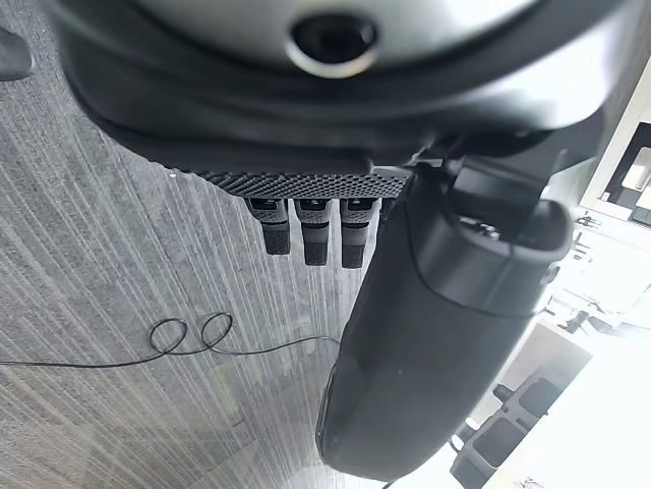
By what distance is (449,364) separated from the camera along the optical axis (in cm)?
6.3

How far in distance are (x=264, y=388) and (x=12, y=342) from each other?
31.15 inches

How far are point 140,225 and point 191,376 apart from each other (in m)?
0.517

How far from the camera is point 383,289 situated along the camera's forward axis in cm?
6.5

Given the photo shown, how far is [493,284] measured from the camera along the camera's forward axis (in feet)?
0.179

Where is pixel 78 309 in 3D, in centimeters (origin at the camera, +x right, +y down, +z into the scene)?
(-56.2, 11.3, 65.9)

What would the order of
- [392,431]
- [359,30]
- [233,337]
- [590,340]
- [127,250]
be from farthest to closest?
[590,340], [233,337], [127,250], [392,431], [359,30]

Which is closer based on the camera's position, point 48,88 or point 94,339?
point 48,88

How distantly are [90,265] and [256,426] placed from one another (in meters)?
0.993

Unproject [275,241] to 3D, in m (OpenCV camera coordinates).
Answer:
(-0.035, -0.008, 0.165)

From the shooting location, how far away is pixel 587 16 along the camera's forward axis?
0.134 feet

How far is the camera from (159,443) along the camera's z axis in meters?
0.988

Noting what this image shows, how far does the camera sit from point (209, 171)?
7.0cm

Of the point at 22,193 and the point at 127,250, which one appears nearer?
the point at 22,193

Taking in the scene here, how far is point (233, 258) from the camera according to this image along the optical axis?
838 millimetres

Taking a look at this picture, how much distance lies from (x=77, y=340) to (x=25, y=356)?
0.088m

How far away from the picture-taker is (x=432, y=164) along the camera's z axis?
0.199ft

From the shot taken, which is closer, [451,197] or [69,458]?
[451,197]

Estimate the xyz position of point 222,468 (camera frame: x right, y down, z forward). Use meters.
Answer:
(-0.499, 0.890, 1.297)

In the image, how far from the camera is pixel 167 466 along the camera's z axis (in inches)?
42.02

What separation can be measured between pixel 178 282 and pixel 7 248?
1.018 ft

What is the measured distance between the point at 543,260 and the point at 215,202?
772mm

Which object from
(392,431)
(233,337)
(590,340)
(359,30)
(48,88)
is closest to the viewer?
(359,30)
